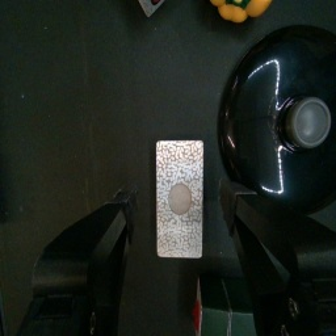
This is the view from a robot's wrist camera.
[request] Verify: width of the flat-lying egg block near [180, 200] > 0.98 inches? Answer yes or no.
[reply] Yes.
